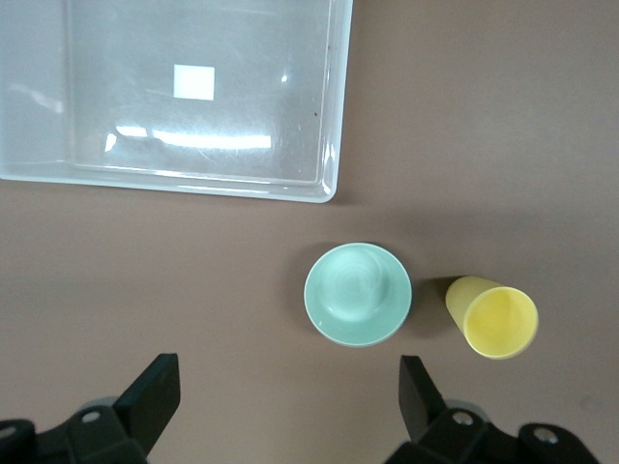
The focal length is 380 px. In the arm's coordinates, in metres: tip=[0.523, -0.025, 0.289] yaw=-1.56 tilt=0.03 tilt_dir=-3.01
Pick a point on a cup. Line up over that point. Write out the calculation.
Cup: pixel (495, 314)
Spot straight below the gripper: (303, 258)
Gap right in the picture ~ 0.217 m
Gap up in the picture ~ -0.062 m
Picture right, in the arm's axes = (cos(yaw), sin(yaw)) = (cos(-1.56), sin(-1.56)) = (0.011, -1.000)
Picture up, in the arm's axes = (-sin(yaw), cos(yaw)) = (1.000, 0.011)
Move = gap right * picture right + gap up * picture up = 0.217 * (0.011, -1.000) + (-0.062) * (1.000, 0.011) = (-0.060, -0.218) m
Goal = tip + move = (0.523, -0.025) + (-0.060, -0.218) = (0.463, -0.243) m
Distance to move = sqrt((-0.060)**2 + (-0.218)**2) = 0.226 m
Lined up already (within 0.02 m)? 0.226 >= 0.02, so no
